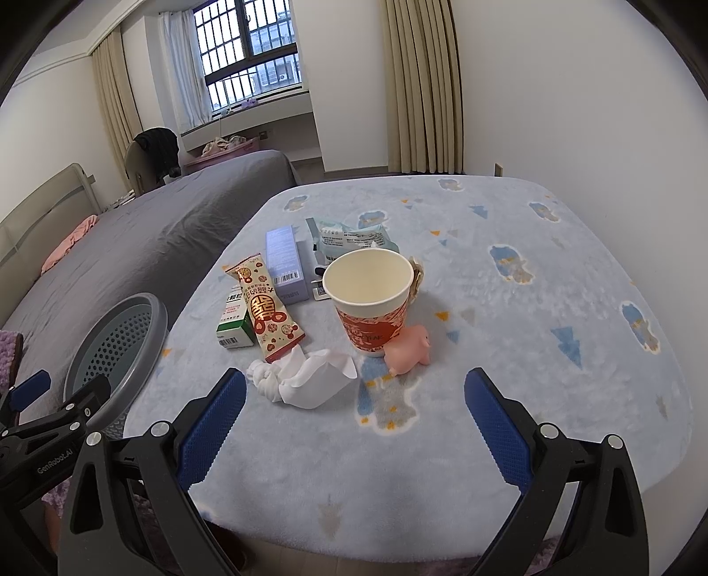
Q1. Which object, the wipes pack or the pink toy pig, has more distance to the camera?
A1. wipes pack

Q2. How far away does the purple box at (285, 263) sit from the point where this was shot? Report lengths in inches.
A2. 13.0

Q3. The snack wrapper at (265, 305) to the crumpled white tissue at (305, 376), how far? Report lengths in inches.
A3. 3.7

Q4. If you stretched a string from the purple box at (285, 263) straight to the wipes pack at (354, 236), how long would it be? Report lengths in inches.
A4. 3.7

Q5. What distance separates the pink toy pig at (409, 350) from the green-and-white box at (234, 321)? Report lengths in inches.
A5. 7.2

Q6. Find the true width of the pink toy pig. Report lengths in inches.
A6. 1.6

